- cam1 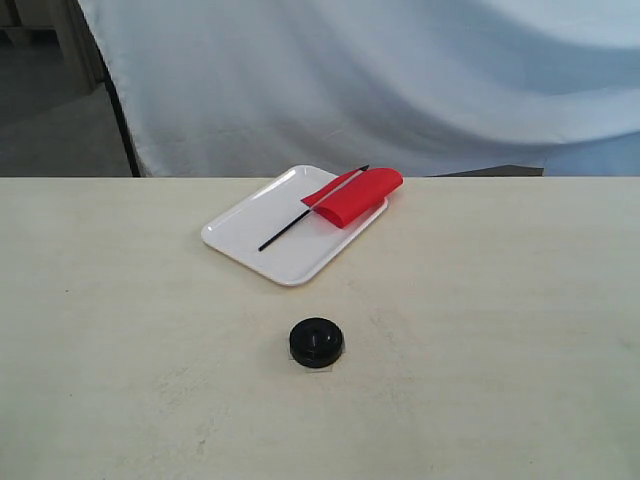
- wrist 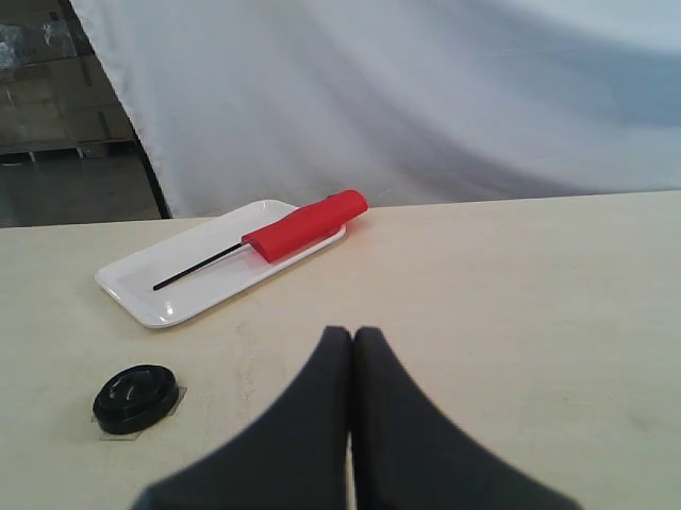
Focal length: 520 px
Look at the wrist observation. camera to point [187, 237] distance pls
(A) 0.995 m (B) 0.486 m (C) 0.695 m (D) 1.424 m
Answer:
C
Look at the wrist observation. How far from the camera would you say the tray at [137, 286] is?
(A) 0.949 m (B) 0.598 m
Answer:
B
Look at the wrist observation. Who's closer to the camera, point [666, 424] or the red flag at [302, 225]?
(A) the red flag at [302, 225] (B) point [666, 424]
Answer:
B
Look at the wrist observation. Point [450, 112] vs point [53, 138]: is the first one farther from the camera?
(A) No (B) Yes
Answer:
A
